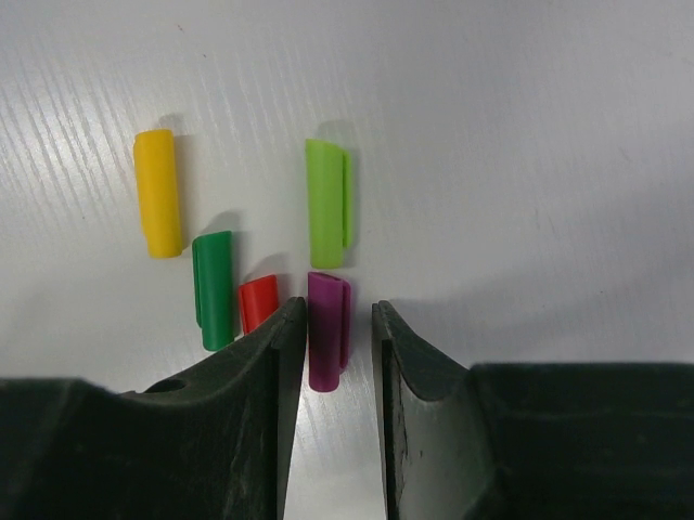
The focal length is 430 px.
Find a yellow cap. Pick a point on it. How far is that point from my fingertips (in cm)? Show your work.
Where the fingertips would meet: pixel (346, 305), depth ≈ 14.9 cm
Yellow cap: pixel (153, 151), depth ≈ 13.5 cm
Ahead = object depth − fingertip depth = 13.5 − 14.9 = -1.4 cm
Right of the fingertips ≈ -6.1 cm
Down from the fingertips ≈ -5.1 cm
Straight-line distance = √(ahead² + right² + down²) = √((-1.4)² + (-6.1)² + (-5.1)²) = 8.1 cm
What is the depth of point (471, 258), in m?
0.147
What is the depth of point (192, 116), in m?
0.141
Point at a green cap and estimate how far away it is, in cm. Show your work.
Position in the image: (329, 163)
Edge pixels: (328, 142), (333, 267)
Apparent size = √((333 − 328)² + (267 − 142)²) = 125 px
Real size ≈ 4.0 cm
Depth = focal length × real size ÷ apparent size = 430 × 4.0 ÷ 125 = 13.8 cm
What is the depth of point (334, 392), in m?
0.156
